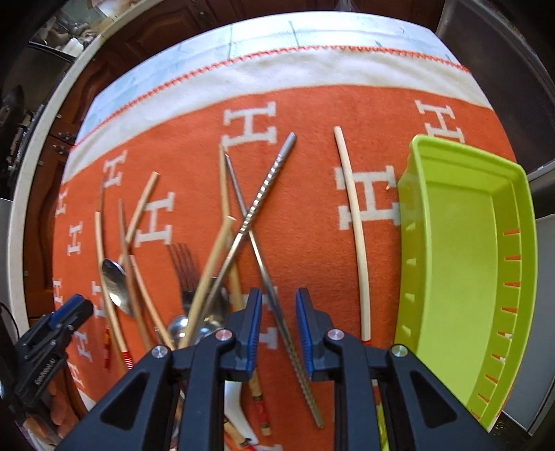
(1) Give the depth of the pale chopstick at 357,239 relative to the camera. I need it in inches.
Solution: 5 in
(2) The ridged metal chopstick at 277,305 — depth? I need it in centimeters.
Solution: 13 cm
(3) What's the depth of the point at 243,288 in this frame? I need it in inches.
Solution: 6 in
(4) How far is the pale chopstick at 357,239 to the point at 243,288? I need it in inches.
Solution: 3 in
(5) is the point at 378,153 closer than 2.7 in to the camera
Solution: No
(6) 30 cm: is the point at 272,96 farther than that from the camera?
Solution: No
